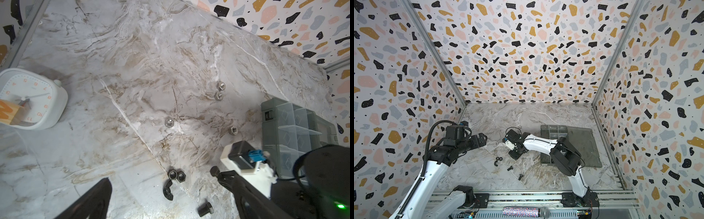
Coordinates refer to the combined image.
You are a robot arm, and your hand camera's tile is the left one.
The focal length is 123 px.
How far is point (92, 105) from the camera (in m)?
0.278
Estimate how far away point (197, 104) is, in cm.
35.8
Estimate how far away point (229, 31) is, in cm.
46.6
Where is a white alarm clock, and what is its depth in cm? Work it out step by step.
Position in the image: (38, 106)
Opposite edges: (31, 129), (34, 73)
Apparent size = √((34 - 31)² + (129 - 73)²) = 56 px
Real size ≈ 9.2 cm
Distance from the camera = focal length × real size / apparent size = 123 × 9.2 / 56 = 20.2 cm
